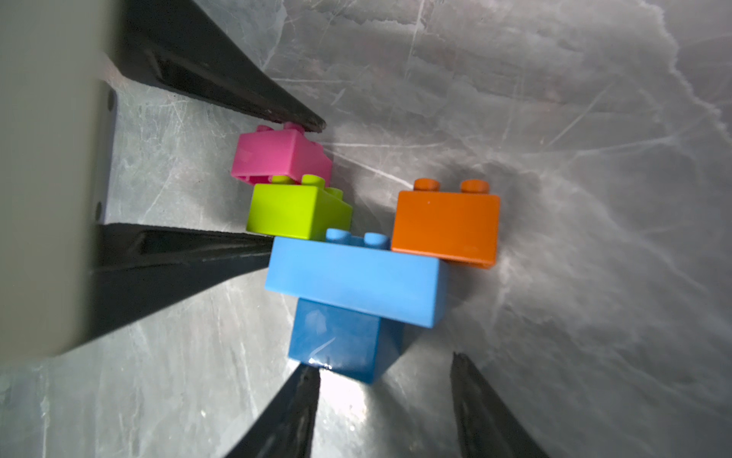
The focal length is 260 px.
| camera depth of the orange brick seen at <445, 221> | 0.079 m |
| camera range to the long light-blue brick seen at <356, 286> | 0.080 m |
| the lime brick seen at <297, 210> width | 0.025 m |
| which nearer the tilted pink brick seen at <281, 159> or the dark blue brick seen at <336, 341> | the dark blue brick |
| the lime brick seen at <297, 210> length | 0.042 m |
